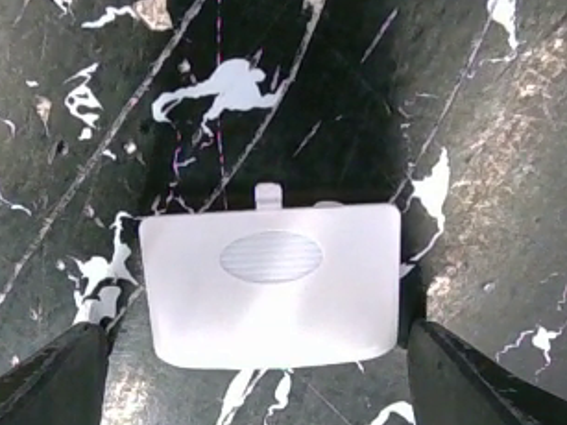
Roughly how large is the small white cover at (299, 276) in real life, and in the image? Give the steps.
True size ≈ 4.8 cm
Endpoints: (144, 276), (398, 276)
Apparent size = 398 - 144 = 254 px
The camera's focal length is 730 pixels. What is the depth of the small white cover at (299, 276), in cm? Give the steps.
Distance from the camera = focal length · true size / apparent size = 730 · 4.8 / 254 = 13.8 cm
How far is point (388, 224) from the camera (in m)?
0.13
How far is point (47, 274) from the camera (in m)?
0.14
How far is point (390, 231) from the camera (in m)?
0.13
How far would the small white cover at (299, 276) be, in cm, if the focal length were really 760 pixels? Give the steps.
Distance from the camera = focal length · true size / apparent size = 760 · 4.8 / 254 = 14.4 cm
